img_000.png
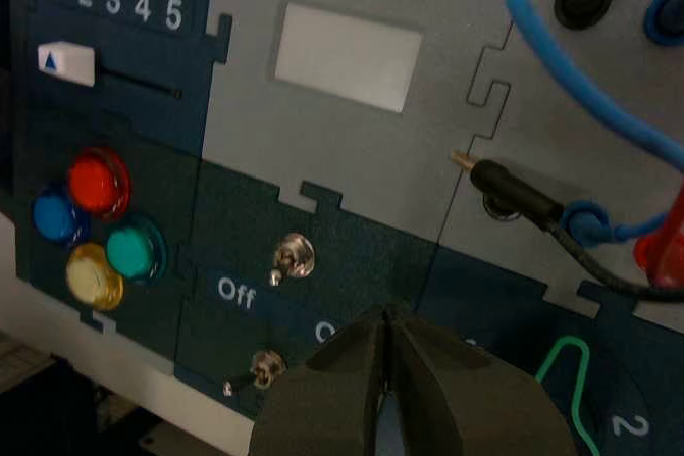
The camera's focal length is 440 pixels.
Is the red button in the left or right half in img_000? left
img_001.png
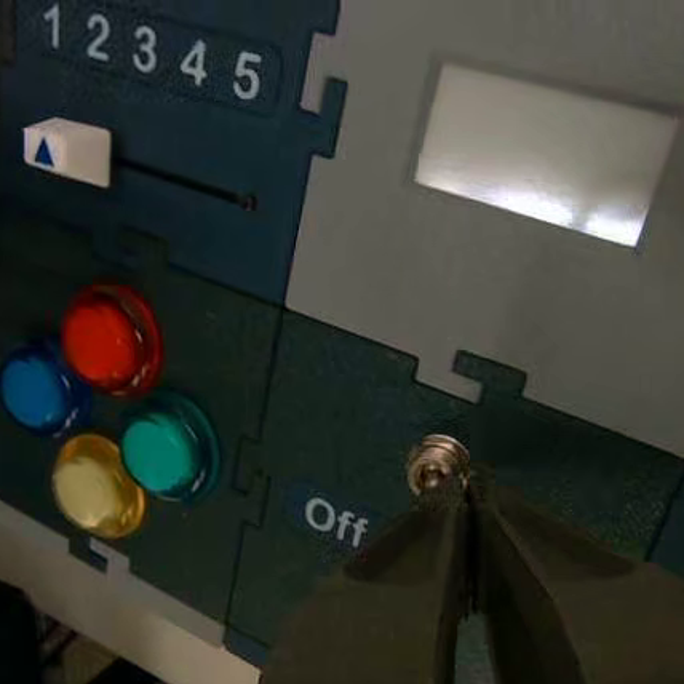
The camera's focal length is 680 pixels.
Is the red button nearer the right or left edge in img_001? left
